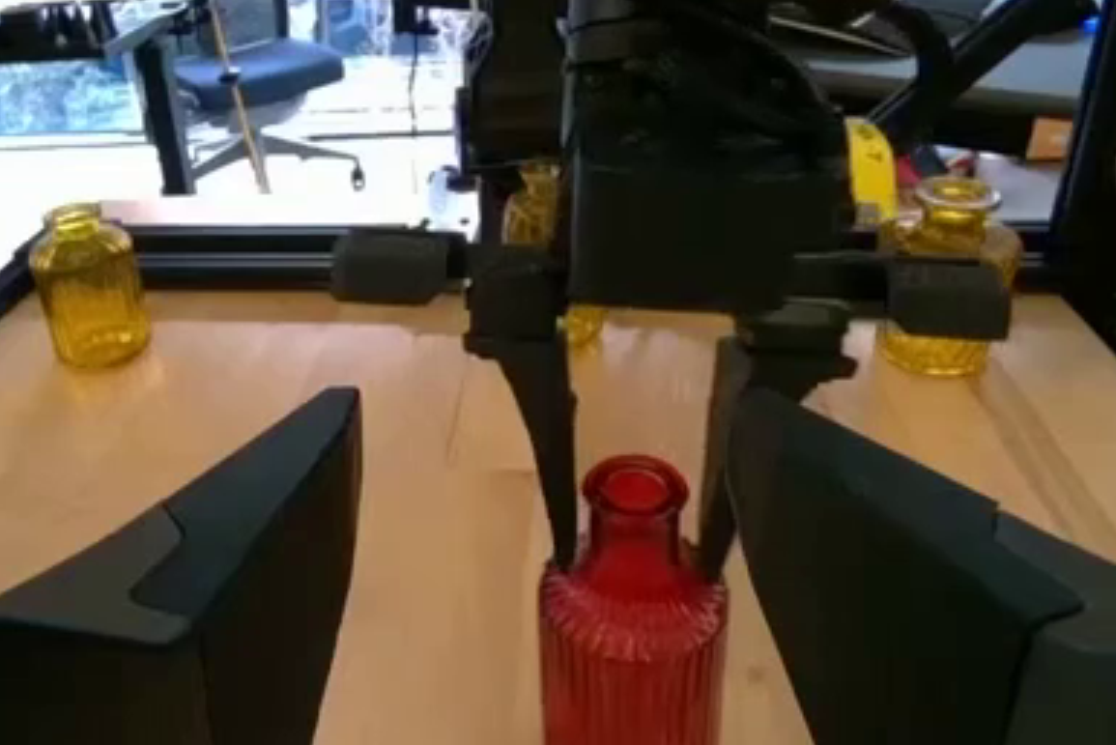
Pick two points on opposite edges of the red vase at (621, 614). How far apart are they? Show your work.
Real size ≈ 5.5 cm
Edges: (540, 614), (726, 614)
Apparent size = 726 − 540 = 186 px
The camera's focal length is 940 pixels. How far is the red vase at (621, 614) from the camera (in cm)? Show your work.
Distance from the camera = focal length × real size / apparent size = 940 × 5.5 / 186 = 27.8 cm
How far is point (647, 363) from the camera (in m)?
0.555
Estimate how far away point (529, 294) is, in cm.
25.8
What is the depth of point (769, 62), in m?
0.240
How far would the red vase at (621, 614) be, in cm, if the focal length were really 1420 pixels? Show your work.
Distance from the camera = focal length × real size / apparent size = 1420 × 5.5 / 186 = 42.0 cm
